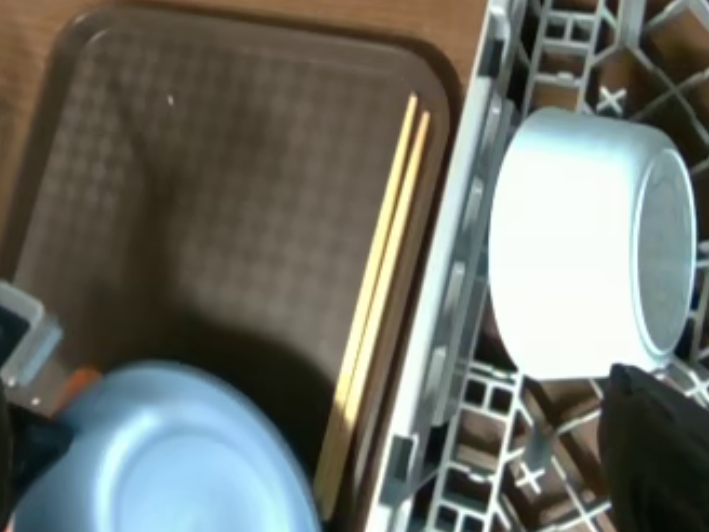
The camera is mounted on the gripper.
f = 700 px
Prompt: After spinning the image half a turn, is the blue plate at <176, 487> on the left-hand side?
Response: no

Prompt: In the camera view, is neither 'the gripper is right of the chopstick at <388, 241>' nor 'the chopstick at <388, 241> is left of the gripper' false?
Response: no

